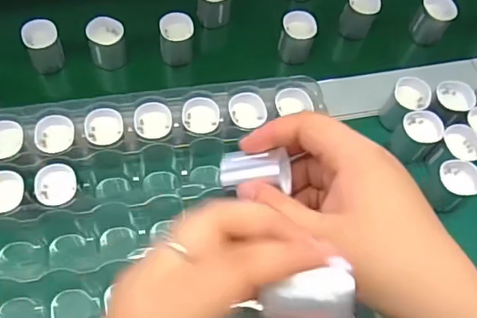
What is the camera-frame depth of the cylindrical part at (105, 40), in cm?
43.6
